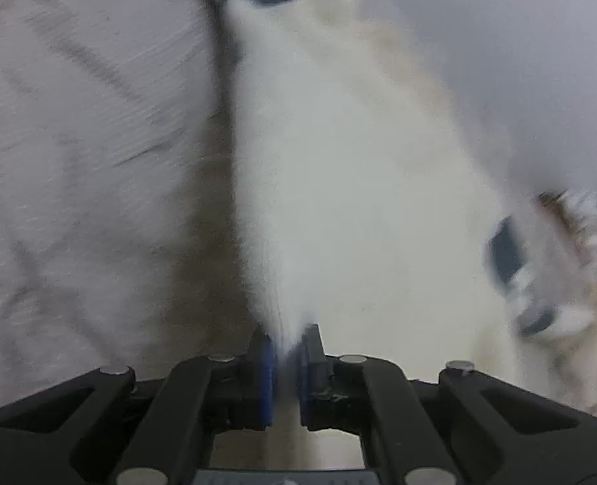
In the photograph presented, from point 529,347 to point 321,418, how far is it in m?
0.742

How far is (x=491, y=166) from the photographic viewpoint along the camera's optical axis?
860 mm

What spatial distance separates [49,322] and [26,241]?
47 mm

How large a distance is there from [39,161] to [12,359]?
4.85 inches

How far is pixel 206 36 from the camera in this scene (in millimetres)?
436

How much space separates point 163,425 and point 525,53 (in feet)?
4.996

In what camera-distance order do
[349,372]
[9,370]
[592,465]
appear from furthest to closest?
1. [9,370]
2. [349,372]
3. [592,465]

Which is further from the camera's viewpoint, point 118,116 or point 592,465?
point 118,116

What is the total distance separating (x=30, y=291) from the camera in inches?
9.02

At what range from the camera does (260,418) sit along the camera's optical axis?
10.1 cm

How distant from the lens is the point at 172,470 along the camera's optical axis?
0.209 ft

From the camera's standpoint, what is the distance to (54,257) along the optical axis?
248 mm

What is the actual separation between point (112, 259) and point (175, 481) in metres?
0.237

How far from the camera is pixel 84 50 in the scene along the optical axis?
32.3 cm

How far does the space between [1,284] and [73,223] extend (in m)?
0.064

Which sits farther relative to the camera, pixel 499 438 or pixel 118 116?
pixel 118 116

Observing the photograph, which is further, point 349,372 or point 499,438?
point 349,372

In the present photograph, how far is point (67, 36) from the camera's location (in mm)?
316

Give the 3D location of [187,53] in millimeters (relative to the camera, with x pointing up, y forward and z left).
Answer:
(171, 410, 100)

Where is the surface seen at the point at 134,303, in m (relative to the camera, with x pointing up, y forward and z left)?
(-0.037, 0.276, 0.097)

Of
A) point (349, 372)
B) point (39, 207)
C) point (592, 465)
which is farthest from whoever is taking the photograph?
point (39, 207)

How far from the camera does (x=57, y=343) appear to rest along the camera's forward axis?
23.1cm

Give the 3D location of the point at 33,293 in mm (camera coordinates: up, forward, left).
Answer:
(-28, 230, 140)
